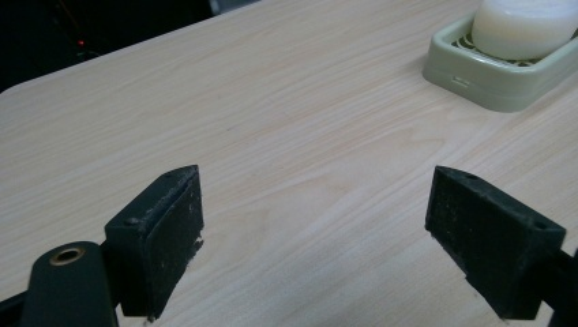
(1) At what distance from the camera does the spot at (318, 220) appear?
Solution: About 18.3 centimeters
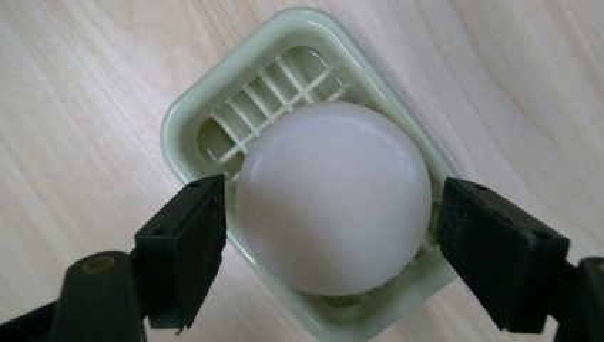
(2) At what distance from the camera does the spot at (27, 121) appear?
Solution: About 15.4 centimeters
